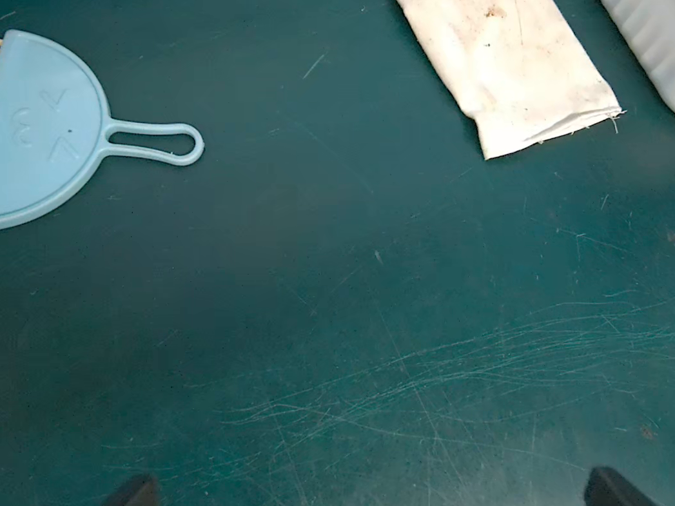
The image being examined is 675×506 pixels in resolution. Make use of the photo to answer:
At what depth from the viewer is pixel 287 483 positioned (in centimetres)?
22.5

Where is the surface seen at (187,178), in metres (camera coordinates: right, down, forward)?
(-0.086, -0.041, 0.258)

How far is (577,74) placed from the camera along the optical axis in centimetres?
30.4

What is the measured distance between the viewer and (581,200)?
285mm

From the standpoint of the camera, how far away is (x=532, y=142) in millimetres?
289

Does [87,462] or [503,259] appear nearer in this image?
[87,462]

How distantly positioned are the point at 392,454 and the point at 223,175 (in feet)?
0.57

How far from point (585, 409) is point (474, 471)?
0.08 metres

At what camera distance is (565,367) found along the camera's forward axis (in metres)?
0.26

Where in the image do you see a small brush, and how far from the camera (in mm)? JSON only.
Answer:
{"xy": [16, 129], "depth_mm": 248}

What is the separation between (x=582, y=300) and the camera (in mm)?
267

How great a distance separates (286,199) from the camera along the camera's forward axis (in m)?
0.26

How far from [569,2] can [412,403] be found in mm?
326

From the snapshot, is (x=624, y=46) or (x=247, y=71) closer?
(x=247, y=71)

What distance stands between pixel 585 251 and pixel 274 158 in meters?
0.21

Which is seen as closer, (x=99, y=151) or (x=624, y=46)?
(x=99, y=151)

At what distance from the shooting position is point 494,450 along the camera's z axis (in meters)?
0.24

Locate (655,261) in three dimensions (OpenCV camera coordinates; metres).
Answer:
(0.218, 0.005, 0.280)
